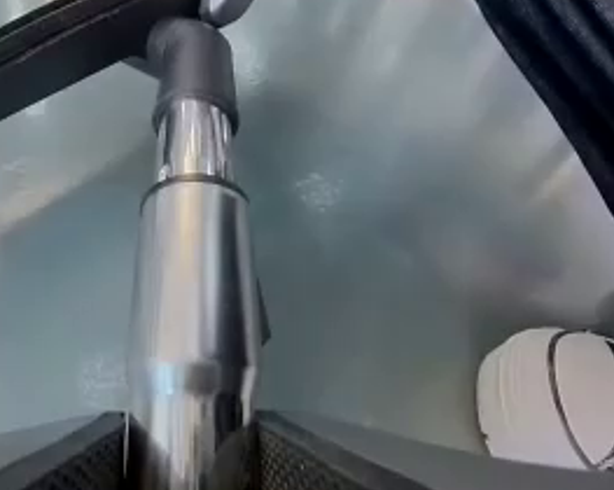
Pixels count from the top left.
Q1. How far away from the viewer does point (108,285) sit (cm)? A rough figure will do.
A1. 16cm

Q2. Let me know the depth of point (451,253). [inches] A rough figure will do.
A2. 11in

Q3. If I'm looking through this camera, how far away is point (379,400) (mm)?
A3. 187mm

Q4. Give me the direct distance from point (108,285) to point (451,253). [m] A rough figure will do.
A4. 0.24m

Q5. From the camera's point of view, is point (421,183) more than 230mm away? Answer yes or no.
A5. yes

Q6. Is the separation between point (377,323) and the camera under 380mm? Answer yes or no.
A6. yes

